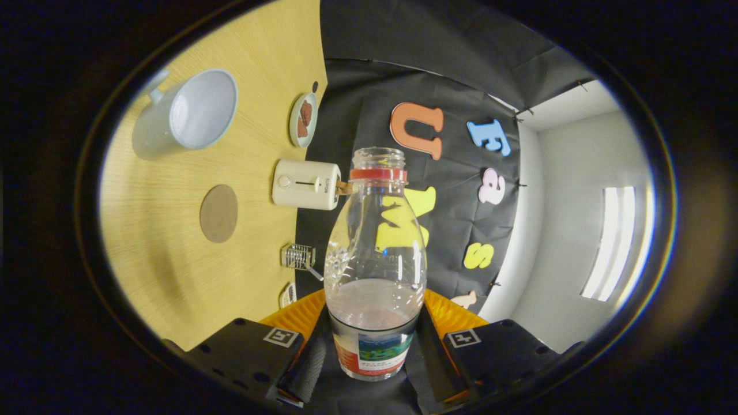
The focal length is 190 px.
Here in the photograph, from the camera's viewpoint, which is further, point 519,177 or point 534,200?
point 534,200

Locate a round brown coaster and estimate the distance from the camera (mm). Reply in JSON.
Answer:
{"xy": [219, 213], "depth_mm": 215}

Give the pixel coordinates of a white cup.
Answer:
(190, 112)

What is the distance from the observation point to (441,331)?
7.5cm

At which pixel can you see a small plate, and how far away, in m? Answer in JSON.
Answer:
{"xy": [303, 119], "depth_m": 0.483}

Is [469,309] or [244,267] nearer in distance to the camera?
[244,267]

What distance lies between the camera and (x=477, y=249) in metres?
1.065

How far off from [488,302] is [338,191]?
1.590 meters

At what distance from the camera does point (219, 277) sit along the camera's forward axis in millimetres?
204

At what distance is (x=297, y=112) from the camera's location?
393mm

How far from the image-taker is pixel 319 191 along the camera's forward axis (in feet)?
1.360

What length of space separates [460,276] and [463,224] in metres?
0.397

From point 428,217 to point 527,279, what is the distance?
5.041 feet

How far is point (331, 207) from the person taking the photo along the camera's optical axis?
44.3 centimetres

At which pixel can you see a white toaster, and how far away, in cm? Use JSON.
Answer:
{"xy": [305, 184], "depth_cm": 41.0}

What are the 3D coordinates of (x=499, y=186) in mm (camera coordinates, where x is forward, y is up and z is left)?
(1033, 210, -820)

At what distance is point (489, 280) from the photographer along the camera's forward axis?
1.161m

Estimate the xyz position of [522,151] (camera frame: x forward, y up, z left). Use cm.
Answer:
(109.5, 59.0, -121.2)

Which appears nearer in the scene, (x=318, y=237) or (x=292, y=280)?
(x=292, y=280)

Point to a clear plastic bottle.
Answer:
[375, 259]

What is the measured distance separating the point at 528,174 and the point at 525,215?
1.293 feet

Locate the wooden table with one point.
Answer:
(173, 277)

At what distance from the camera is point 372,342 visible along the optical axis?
84 millimetres
